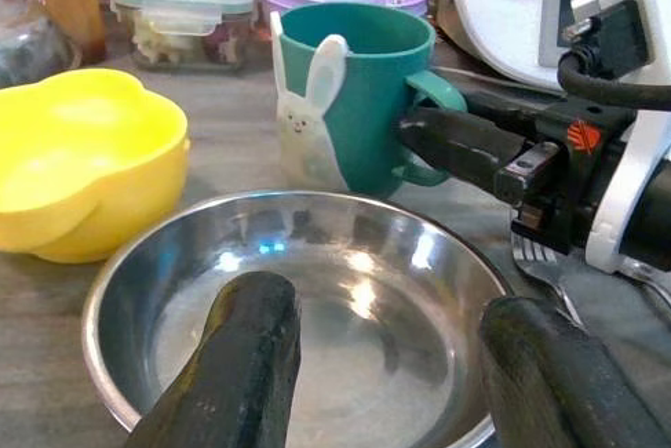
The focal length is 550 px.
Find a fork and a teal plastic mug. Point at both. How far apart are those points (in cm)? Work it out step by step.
Fork: at (535, 261), depth: about 29.7 cm
Teal plastic mug: at (352, 62), depth: about 25.1 cm
Gap in the image plane: about 13.3 cm
Depth gap = 29.7 - 25.1 = 4.6 cm
Distance = sqrt(gap in the image plane^2 + depth gap^2) = sqrt(13.3^2 + 4.6^2) = 14.1 cm
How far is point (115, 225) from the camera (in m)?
0.239
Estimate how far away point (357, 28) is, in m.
0.311
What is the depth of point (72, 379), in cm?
21.1
